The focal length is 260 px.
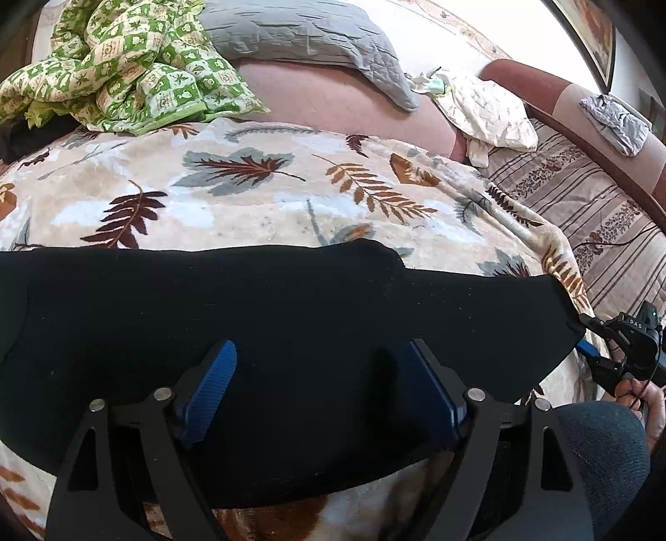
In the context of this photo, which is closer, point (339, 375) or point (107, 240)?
point (339, 375)

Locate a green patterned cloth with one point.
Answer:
[121, 70]

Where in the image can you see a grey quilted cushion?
(308, 37)

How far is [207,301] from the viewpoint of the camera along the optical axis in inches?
4.97

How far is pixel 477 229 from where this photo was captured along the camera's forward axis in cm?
33.8

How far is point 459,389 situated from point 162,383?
0.125 meters

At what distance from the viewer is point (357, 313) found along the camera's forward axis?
0.455 ft

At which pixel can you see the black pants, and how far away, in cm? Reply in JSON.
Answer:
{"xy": [291, 316], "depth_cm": 13.1}

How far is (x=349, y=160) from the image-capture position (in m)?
0.384

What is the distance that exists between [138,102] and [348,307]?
51.0 centimetres

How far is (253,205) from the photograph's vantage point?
0.223m

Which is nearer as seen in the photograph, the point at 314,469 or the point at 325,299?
the point at 314,469

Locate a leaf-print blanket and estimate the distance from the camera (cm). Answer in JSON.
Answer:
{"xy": [258, 195], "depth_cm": 23.8}

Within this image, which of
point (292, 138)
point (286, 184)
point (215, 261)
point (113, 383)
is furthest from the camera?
point (292, 138)

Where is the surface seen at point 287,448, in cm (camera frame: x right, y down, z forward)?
(-1.4, 7.5, 9.0)

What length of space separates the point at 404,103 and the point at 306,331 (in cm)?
61.7

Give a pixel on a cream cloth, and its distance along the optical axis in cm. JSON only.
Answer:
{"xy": [487, 112], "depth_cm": 53.0}

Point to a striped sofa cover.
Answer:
(590,217)

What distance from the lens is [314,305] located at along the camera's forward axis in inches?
5.38

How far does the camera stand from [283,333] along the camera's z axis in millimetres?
124

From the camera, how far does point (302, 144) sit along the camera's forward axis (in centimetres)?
38.3

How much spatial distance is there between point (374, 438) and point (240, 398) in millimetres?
64

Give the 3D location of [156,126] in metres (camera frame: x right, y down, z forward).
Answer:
(-0.267, -0.237, 0.305)
